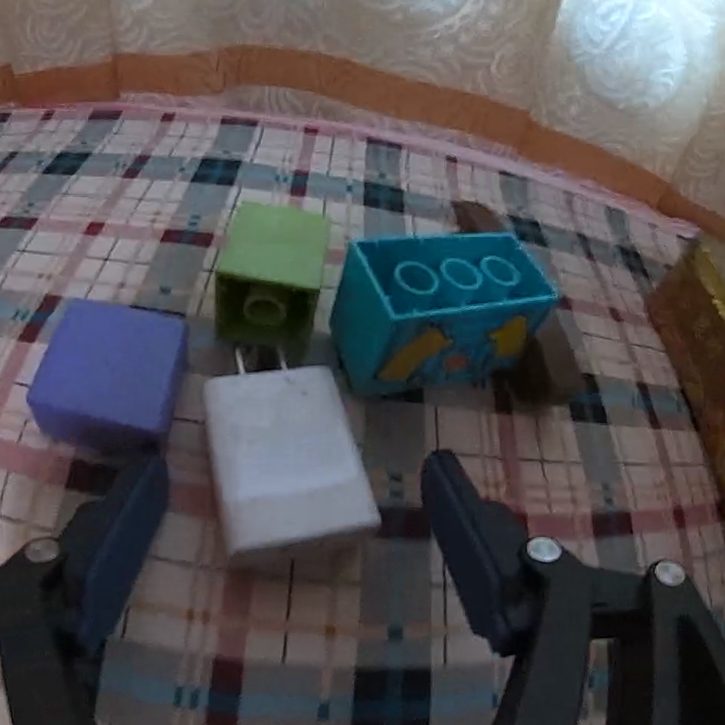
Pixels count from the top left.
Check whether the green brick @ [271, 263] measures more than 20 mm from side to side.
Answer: yes
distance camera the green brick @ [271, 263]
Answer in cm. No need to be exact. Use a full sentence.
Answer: From where the picture was taken, the green brick @ [271, 263] is about 14 cm away.
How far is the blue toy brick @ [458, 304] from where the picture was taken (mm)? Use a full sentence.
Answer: The camera sees the blue toy brick @ [458, 304] at a depth of 130 mm.
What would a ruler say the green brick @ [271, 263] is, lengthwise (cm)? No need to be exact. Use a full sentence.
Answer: End to end, the green brick @ [271, 263] spans about 5 cm.
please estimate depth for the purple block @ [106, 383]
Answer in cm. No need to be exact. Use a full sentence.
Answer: Relative to the camera, the purple block @ [106, 383] sits at a depth of 12 cm.
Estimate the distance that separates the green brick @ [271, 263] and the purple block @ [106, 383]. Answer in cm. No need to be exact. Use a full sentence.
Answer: The straight-line distance between the green brick @ [271, 263] and the purple block @ [106, 383] is 6 cm.
